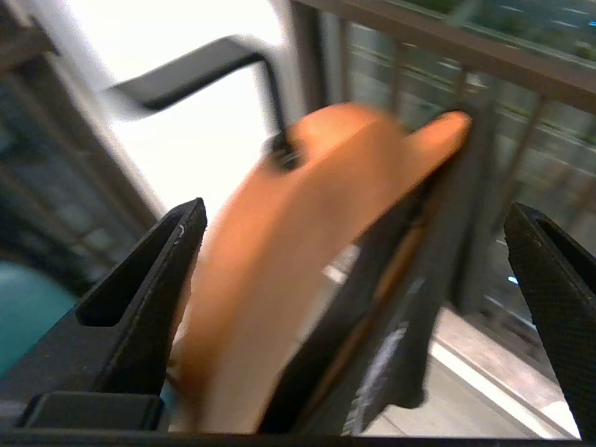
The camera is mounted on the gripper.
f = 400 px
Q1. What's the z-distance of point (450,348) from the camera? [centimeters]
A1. about 113.0 centimeters

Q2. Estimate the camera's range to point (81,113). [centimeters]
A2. about 96.6 centimeters

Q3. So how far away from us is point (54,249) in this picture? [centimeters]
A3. about 116.1 centimeters

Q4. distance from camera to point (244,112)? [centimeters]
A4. about 114.1 centimeters

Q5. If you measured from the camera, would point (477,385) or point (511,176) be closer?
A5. point (511,176)

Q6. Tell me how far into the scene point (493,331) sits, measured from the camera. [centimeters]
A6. about 107.7 centimeters

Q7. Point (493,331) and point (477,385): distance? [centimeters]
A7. about 25.1 centimeters

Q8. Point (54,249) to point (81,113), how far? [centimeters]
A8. about 42.1 centimeters

